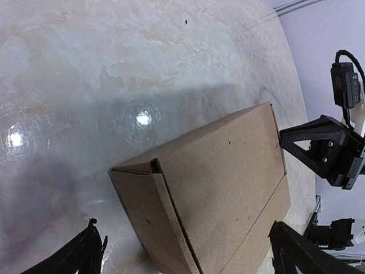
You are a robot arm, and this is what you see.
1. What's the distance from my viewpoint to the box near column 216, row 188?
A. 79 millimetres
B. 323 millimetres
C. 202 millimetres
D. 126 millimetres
D
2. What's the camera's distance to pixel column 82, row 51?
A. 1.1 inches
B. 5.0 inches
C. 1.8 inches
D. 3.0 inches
B
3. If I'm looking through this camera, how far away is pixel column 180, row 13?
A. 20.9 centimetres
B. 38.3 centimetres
A
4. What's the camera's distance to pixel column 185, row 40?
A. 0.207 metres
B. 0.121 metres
A
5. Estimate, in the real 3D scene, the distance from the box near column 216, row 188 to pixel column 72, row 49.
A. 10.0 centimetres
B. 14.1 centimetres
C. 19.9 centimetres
B
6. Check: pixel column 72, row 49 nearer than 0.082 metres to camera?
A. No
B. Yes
A
